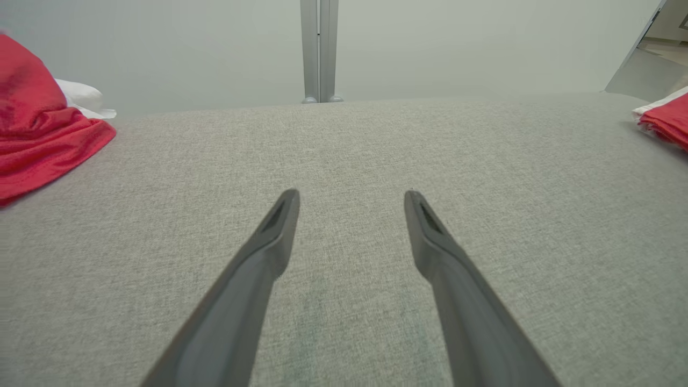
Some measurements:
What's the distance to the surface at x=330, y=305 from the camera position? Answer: 138 mm
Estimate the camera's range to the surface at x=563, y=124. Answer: 320 mm
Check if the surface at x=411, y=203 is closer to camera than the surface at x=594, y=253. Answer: yes
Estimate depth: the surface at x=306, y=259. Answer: 156 mm
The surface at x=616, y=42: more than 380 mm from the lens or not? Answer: yes
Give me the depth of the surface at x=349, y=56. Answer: 596 mm
